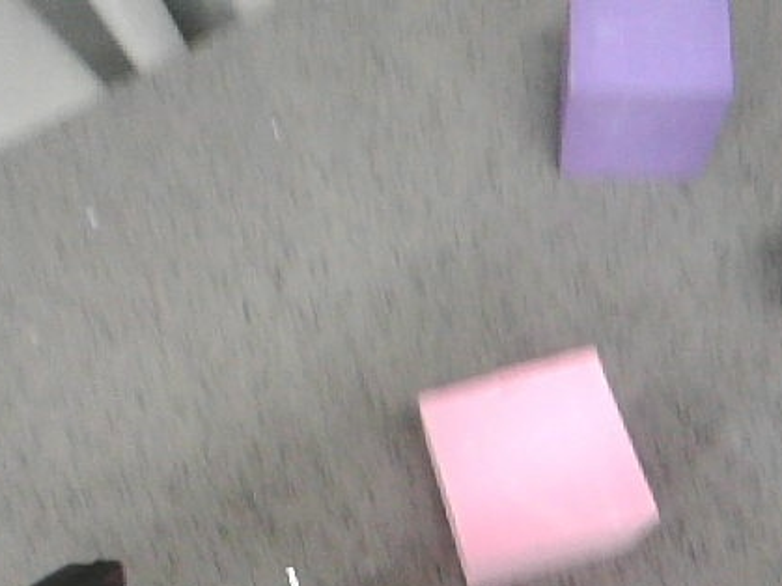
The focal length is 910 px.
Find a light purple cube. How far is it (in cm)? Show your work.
Location: (648, 69)
Edges: (564, 89), (732, 89)
Apparent size = 732 − 564 = 168 px
Real size ≈ 6.0 cm
Depth = focal length × real size ÷ apparent size = 910 × 6.0 ÷ 168 = 32.5 cm
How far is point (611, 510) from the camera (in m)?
0.28
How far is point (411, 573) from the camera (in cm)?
33.9
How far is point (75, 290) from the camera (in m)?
0.38
